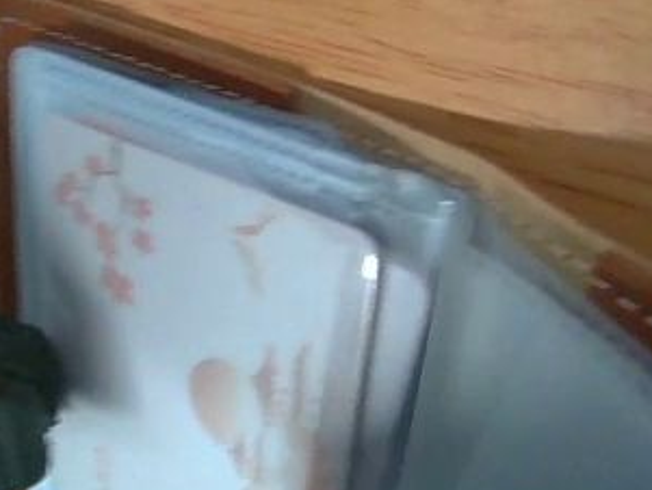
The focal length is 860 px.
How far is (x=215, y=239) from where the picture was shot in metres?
0.099

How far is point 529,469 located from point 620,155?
0.036 metres

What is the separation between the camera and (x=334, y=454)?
0.098 meters

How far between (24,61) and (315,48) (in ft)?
0.146

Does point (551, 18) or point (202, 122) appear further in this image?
point (202, 122)

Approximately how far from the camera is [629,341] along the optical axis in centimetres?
8.3

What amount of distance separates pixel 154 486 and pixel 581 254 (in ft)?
0.226

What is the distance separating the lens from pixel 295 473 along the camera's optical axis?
0.102 m

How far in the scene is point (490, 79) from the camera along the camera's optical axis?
0.084 meters

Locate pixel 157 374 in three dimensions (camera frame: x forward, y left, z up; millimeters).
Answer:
(112, 22, -17)

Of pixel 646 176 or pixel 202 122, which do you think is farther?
pixel 202 122

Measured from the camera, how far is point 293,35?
0.321ft

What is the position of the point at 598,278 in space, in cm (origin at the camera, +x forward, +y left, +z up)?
(8.3, -2.6, -0.3)

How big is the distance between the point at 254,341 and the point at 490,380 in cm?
2.7

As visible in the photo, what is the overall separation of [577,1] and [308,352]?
0.046 metres

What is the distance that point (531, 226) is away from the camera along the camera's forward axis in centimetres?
8.6

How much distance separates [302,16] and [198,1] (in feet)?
0.054

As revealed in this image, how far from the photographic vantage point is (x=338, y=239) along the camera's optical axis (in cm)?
8.9

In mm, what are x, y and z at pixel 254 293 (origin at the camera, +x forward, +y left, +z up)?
(98, 8, -6)

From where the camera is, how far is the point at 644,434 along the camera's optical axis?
8.4 centimetres

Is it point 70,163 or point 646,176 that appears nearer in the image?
point 646,176
